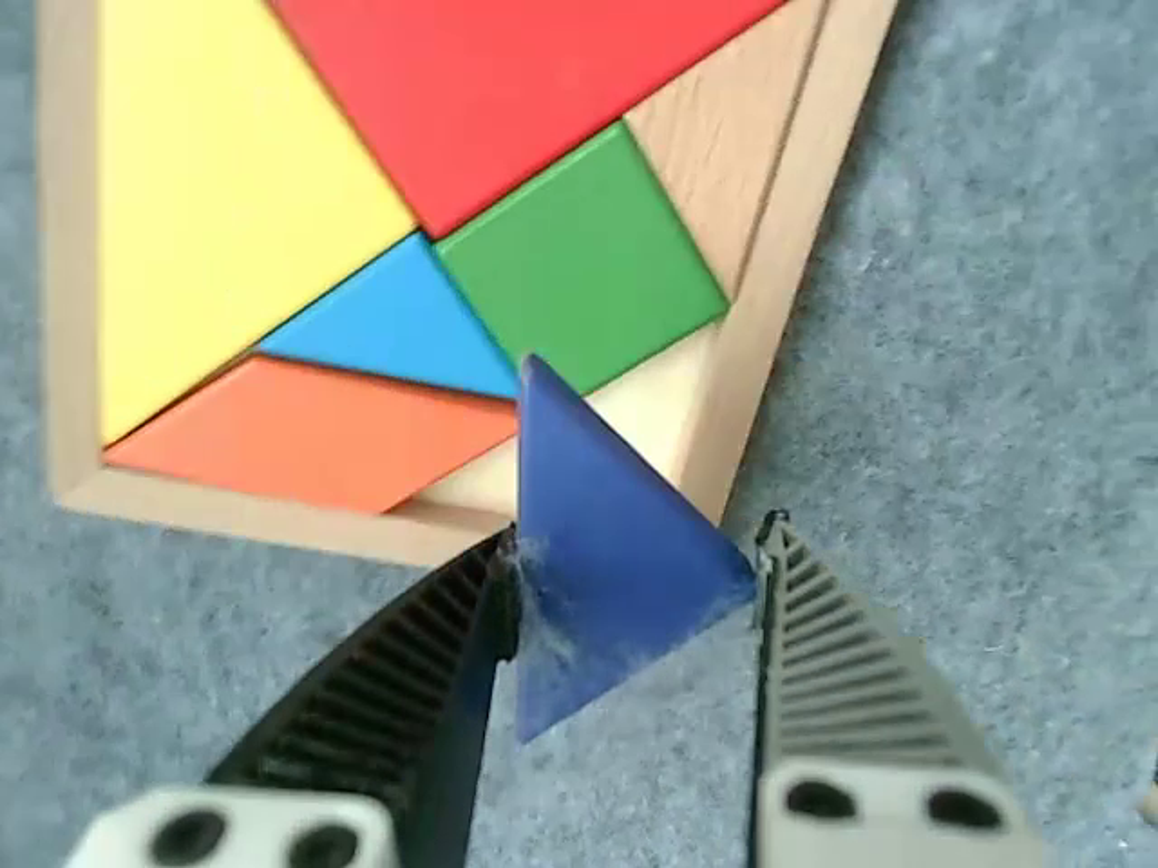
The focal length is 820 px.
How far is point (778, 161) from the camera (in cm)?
12.7
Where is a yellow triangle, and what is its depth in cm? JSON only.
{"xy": [219, 201], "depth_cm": 12.7}
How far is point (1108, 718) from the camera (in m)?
0.187
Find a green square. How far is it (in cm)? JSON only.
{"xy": [579, 254], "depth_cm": 13.2}
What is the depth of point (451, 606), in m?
0.109
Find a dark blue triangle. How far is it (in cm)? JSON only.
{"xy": [588, 490], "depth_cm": 11.4}
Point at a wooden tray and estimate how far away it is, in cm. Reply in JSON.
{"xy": [73, 362], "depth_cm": 13.8}
